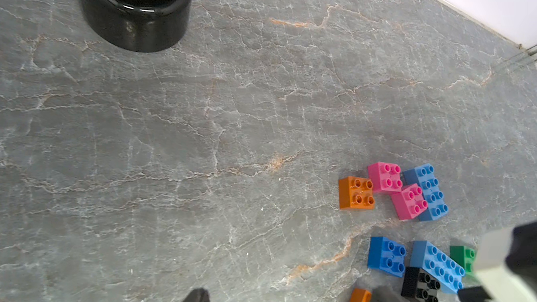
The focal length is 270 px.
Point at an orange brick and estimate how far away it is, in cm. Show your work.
Location: (356, 188)
Edges: (339, 193), (372, 193)
Size in pixels = 372 - 339 = 33 px
Real size: about 3.7 cm
Distance from the camera = focal length * real size / size in pixels = 270 * 3.7 / 33 = 30.3 cm
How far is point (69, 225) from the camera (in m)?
0.196
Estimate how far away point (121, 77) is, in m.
0.238
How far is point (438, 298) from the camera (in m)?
0.330
